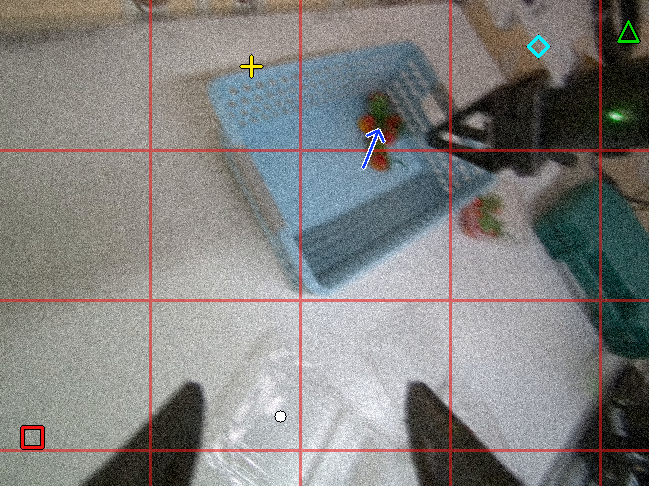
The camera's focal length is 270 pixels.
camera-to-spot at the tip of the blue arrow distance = 40 centimetres.
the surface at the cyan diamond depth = 22 centimetres.
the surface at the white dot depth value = 26 centimetres.
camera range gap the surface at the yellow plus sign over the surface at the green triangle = 17 centimetres.
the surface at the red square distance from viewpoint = 19 centimetres.
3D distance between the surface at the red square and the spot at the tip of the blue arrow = 47 centimetres.
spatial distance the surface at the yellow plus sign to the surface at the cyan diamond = 31 centimetres.
